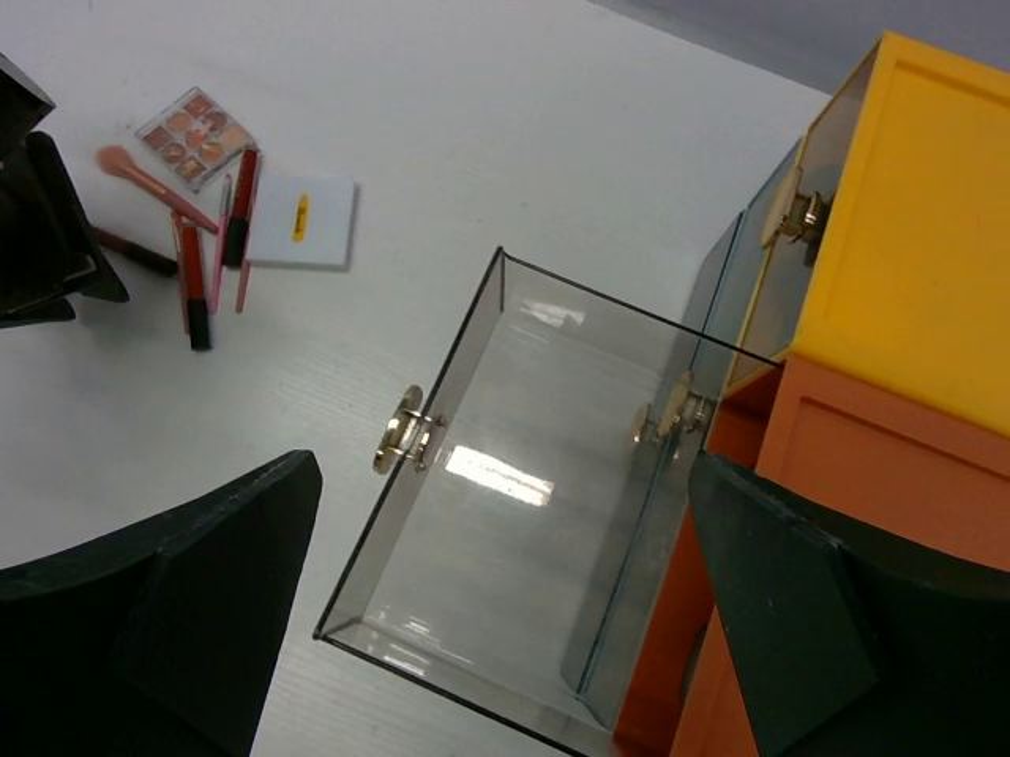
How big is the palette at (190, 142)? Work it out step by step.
Physical size ≈ 6.5 cm
Edges: (164, 164), (227, 114)
Size in the image = √((227 − 164)² + (164 − 114)²) = 80 px
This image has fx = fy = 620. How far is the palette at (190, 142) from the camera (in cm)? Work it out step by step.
Distance from the camera = focal length × physical size ÷ size in the image = 620 × 6.5 ÷ 80 = 50.4 cm
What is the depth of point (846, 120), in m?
0.276
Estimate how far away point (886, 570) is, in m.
0.074
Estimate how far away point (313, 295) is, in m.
0.473
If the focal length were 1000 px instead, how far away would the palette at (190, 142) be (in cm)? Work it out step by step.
Distance from the camera = focal length × physical size ÷ size in the image = 1000 × 6.5 ÷ 80 = 81.2 cm
